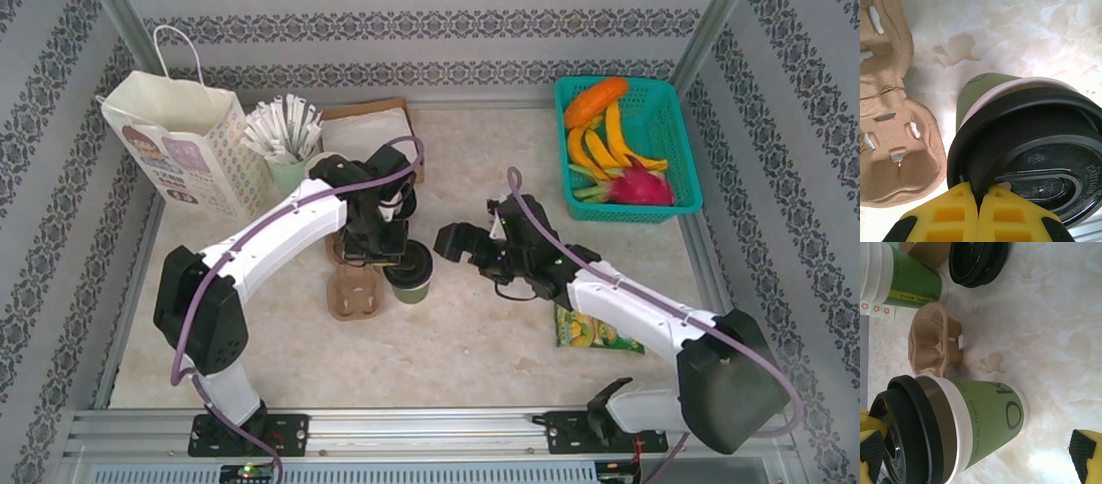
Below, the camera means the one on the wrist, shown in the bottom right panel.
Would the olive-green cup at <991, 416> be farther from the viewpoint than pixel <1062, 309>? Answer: No.
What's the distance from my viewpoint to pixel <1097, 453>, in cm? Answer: Looks like 7.5 centimetres.
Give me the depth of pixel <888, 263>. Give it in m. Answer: Its depth is about 0.245 metres.
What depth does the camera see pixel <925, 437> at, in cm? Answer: The camera is 12.2 centimetres from pixel <925, 437>.
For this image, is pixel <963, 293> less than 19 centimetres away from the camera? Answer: No.
